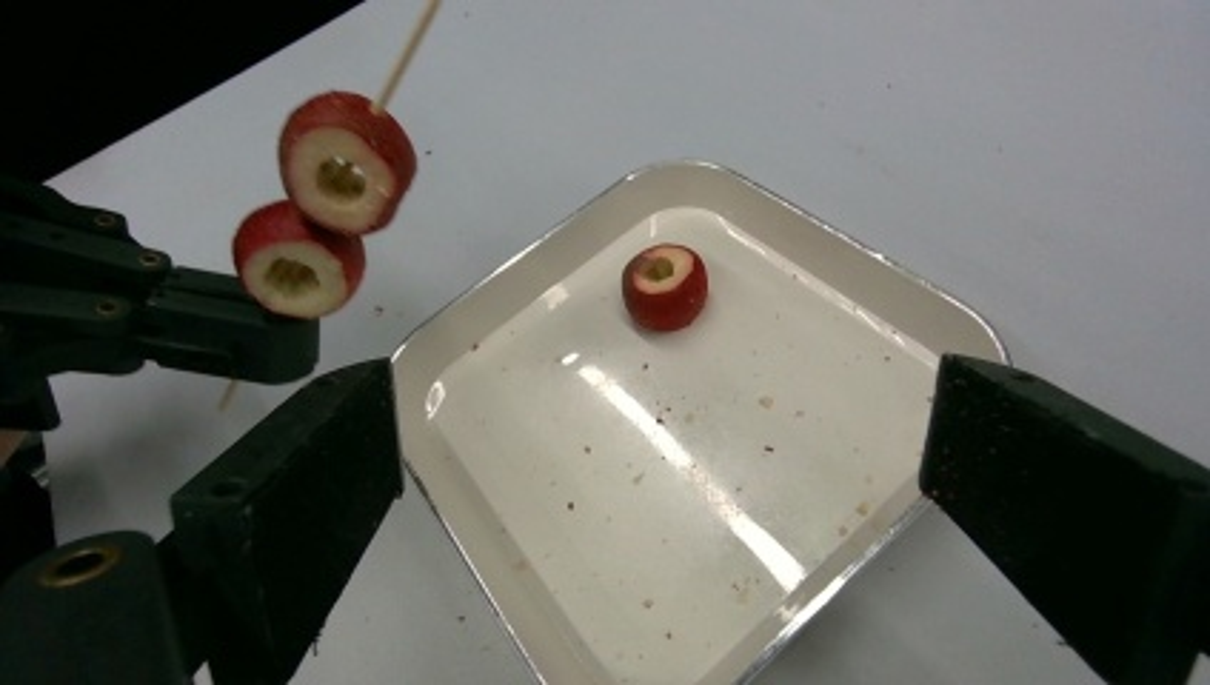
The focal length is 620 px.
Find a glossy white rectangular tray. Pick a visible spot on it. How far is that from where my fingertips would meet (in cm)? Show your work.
Where the fingertips would meet: at (653, 378), depth ~ 11.2 cm
Glossy white rectangular tray: at (666, 475), depth ~ 18.2 cm
Forward = object depth - fingertip depth = 18.2 - 11.2 = 7.0 cm
Right of the fingertips ~ 0.9 cm
Down from the fingertips ~ 3.3 cm
Total distance = sqrt(forward**2 + right**2 + down**2) = sqrt(7.0**2 + 0.9**2 + 3.3**2) = 7.8 cm
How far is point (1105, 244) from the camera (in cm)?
19.3
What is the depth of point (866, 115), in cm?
25.2
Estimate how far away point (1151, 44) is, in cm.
23.6
